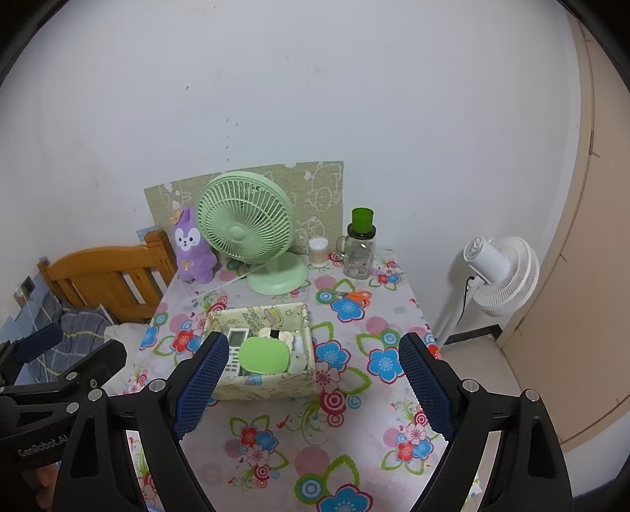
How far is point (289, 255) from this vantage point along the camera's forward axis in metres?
0.716

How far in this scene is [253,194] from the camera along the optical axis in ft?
1.363

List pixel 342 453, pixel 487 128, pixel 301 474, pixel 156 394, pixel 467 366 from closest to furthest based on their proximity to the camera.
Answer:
1. pixel 156 394
2. pixel 301 474
3. pixel 342 453
4. pixel 487 128
5. pixel 467 366

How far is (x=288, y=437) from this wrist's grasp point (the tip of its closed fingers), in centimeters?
33.0

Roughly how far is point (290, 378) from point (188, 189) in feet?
1.882

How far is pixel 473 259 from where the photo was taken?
627mm

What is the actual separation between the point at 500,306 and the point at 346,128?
0.686m

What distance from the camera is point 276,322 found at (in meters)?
0.476

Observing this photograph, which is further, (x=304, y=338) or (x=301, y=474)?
(x=304, y=338)

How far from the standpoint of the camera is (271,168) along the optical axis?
1.951 feet

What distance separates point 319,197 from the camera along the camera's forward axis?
657mm

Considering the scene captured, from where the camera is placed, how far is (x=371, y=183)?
2.083 ft

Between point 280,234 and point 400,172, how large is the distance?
0.397 meters

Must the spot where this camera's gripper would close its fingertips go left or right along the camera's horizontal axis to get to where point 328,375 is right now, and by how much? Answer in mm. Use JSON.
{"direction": "right", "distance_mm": 28}

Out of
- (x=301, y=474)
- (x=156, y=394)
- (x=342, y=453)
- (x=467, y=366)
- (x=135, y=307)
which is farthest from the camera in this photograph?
(x=467, y=366)

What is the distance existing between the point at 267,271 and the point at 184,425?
0.603 m

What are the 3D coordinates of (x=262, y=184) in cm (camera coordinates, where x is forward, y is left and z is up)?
(41.1, 9.0, 15.3)

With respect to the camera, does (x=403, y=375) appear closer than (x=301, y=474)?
No

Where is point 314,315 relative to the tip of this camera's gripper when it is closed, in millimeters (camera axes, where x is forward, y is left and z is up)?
(432, -3, -71)

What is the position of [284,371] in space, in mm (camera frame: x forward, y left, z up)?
(400, 50, -179)

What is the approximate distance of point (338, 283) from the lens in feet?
2.106

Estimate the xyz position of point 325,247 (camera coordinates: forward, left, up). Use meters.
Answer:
(0.662, -0.035, 0.060)

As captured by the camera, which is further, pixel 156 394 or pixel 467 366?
pixel 467 366

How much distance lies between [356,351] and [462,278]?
691 millimetres

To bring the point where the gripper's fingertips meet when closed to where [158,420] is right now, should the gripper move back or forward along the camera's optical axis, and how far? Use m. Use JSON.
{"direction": "back", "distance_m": 0.076}

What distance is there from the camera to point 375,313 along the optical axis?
1.817 ft

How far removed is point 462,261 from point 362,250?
0.526m
